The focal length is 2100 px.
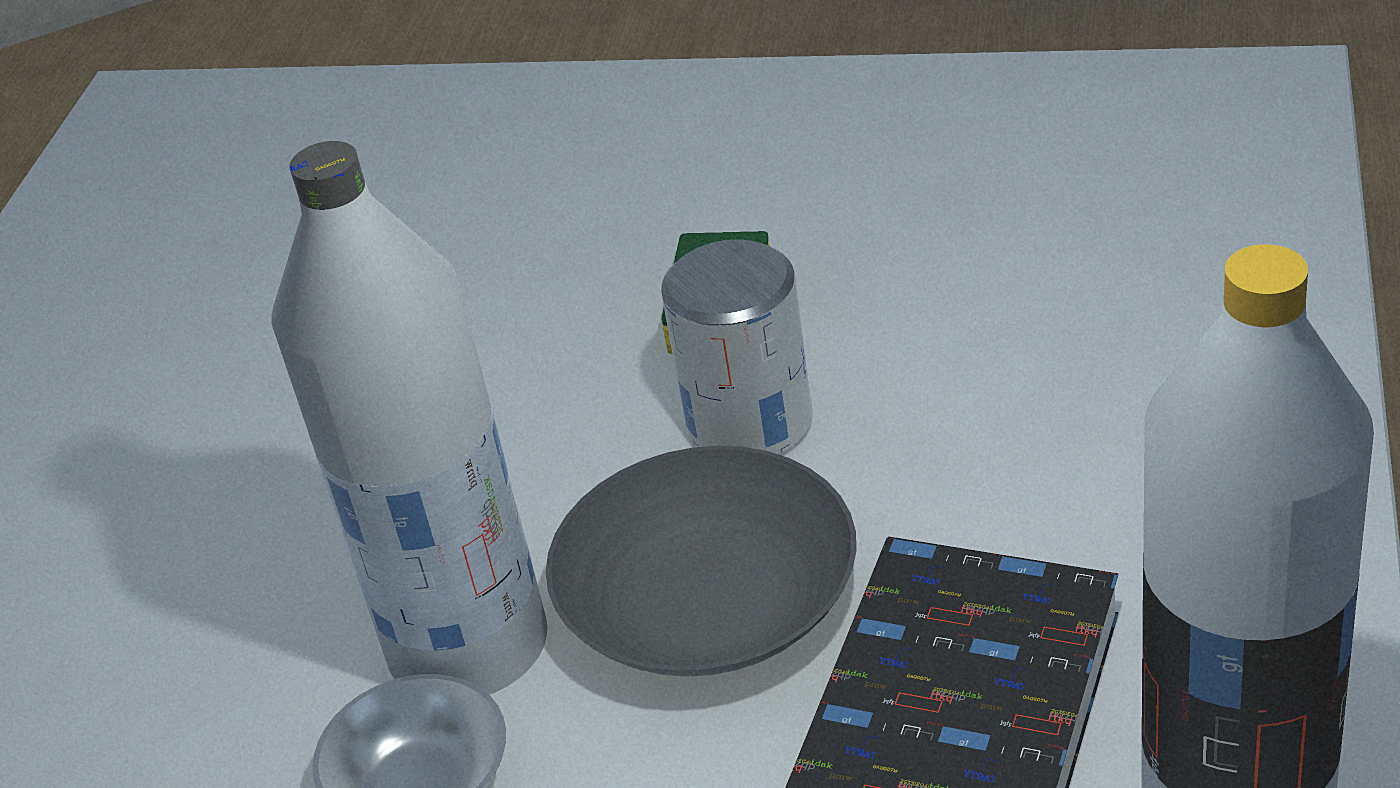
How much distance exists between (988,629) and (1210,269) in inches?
13.66

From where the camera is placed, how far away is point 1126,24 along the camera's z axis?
277.3 cm

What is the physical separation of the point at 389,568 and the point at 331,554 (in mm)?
167

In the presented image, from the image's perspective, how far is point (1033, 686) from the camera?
100.9 cm

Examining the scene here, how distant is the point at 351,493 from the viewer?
1001 millimetres

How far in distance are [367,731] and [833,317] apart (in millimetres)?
401

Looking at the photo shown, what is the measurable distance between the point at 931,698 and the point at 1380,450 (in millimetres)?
311

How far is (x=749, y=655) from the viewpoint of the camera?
103.7 cm

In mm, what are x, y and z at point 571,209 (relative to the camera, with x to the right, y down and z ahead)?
(-86, -124, 1412)

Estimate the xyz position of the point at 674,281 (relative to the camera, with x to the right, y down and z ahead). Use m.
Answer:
(-0.014, -0.062, 1.155)

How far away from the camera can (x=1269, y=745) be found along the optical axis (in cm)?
89.2

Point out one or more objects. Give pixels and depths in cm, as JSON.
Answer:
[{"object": "bottle", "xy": [1252, 544], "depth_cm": 81.5}]

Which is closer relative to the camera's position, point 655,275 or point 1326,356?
point 1326,356

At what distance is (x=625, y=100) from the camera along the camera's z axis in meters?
1.506

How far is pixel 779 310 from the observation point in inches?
44.76

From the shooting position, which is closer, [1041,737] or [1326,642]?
[1326,642]

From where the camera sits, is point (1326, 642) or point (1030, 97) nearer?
point (1326, 642)

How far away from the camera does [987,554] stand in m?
1.079
